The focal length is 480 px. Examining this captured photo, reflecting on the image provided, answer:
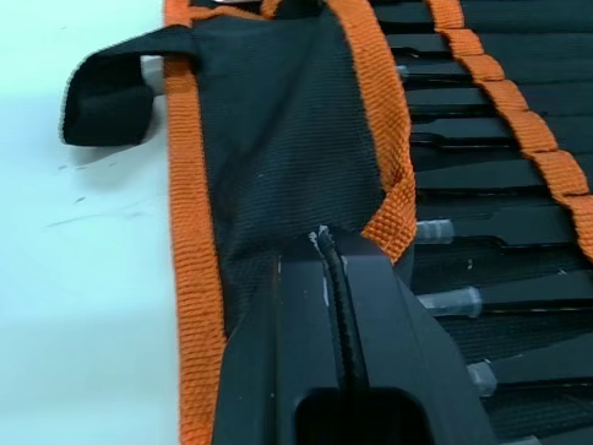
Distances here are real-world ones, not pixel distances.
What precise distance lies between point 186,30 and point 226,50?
1.5cm

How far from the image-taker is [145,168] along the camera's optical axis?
4.93 inches

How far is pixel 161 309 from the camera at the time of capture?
0.10 metres

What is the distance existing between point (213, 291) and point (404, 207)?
48 millimetres

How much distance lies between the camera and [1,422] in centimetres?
8.3

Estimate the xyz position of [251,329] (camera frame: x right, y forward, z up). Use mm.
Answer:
(-6, 69, -15)

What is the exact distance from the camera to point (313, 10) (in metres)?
0.15

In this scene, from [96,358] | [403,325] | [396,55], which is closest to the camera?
[403,325]

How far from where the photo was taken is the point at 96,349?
3.66 inches

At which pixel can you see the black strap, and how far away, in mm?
(114, 87), 127 mm

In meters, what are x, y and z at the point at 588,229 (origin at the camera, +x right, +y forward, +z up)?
(0.071, 0.118, -0.002)

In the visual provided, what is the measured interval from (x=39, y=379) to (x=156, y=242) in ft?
0.12

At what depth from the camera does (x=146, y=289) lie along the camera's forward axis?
10.3 cm

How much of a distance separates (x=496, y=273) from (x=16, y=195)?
4.58 inches

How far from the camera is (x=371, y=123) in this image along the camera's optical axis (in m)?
0.12

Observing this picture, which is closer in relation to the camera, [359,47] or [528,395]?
[528,395]

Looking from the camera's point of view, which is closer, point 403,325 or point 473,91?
point 403,325

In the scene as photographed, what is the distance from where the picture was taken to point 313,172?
11.6 cm
